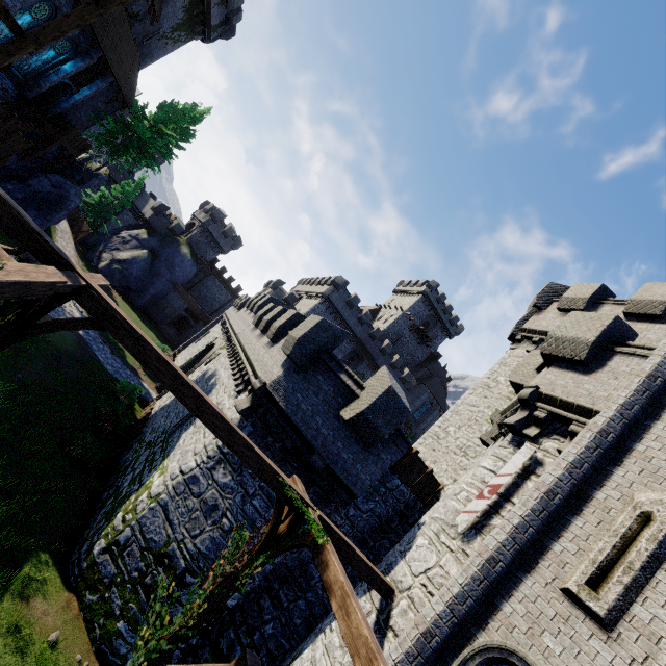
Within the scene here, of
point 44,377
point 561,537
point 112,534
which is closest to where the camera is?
point 561,537

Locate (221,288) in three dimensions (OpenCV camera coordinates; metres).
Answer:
(-18.61, -7.36, 55.41)

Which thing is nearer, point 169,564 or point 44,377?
point 169,564

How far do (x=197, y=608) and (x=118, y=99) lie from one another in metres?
36.3

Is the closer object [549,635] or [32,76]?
[549,635]

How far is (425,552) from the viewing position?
855 centimetres

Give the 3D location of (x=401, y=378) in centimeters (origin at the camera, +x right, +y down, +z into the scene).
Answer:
(1053, 699, 5144)

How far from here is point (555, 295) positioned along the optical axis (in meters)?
18.3

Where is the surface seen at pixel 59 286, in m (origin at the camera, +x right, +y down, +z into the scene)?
(-3.55, -0.60, 4.32)

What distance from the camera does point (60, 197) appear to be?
26.2 metres

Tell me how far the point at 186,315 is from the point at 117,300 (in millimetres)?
10452

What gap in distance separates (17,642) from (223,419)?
338 inches

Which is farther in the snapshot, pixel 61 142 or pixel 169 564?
pixel 61 142

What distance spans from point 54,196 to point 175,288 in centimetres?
2123

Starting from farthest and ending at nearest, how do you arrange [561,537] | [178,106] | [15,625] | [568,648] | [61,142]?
[178,106]
[61,142]
[15,625]
[561,537]
[568,648]

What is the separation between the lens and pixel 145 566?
10367 millimetres

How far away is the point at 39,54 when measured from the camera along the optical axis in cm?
2042

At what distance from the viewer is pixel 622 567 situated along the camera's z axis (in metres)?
6.05

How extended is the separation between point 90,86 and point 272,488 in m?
33.2

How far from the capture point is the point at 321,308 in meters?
46.2

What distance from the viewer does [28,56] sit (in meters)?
19.5

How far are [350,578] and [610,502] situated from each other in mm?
8785

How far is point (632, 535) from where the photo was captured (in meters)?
6.36
